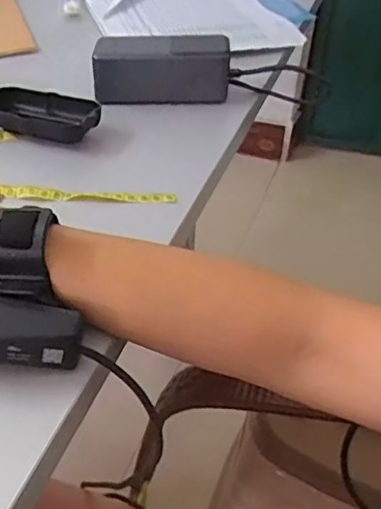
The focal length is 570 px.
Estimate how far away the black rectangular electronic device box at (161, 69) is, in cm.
53.6
